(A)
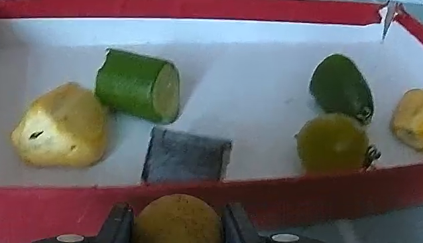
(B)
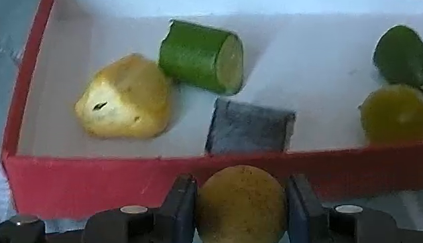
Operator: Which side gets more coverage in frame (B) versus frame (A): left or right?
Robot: left
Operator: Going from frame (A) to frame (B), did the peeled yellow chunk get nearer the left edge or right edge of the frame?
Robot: right edge
